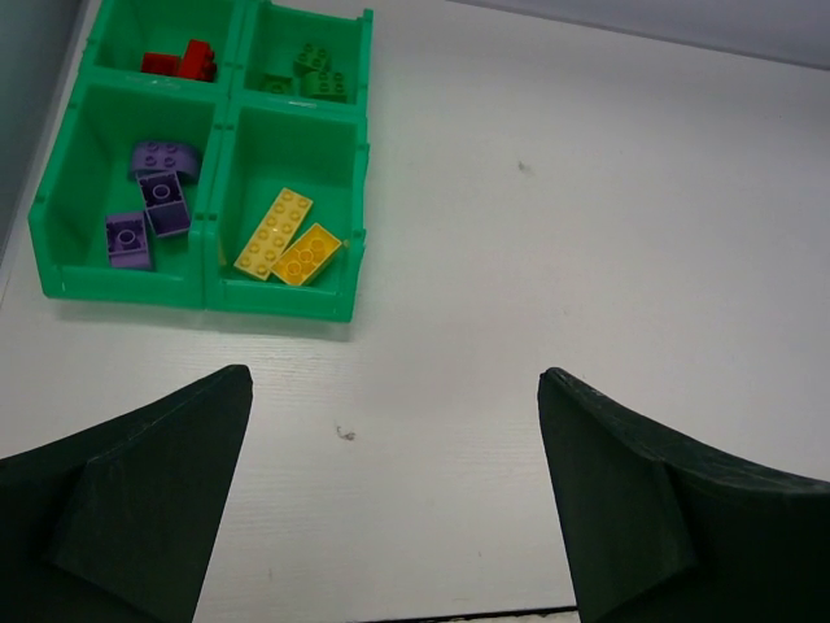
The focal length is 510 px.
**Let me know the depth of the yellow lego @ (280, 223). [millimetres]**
I'd say 465 mm.

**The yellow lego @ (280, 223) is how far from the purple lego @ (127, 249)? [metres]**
Best guess: 0.128 m.

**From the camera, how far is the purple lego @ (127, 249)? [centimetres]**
It's roughly 41.4 cm from the lens.

